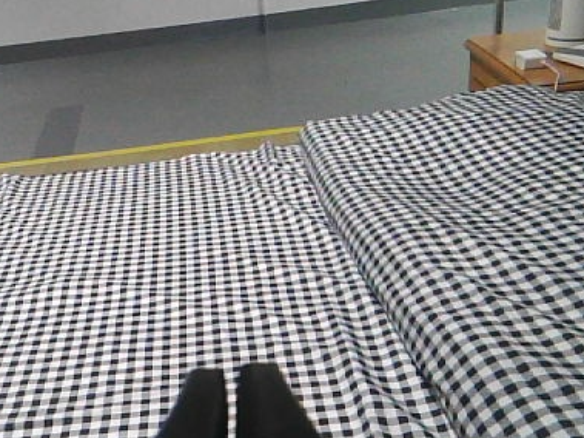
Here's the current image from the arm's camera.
Would you say pixel column 510, row 253 sits under 130 centimeters away from the camera? (Y/N)

Y.

Would you say pixel column 74, row 266 sits under 50 centimeters away from the camera? (Y/N)

N.

Would you say pixel column 171, row 205 sits under 77 centimeters away from the camera? (Y/N)

N.

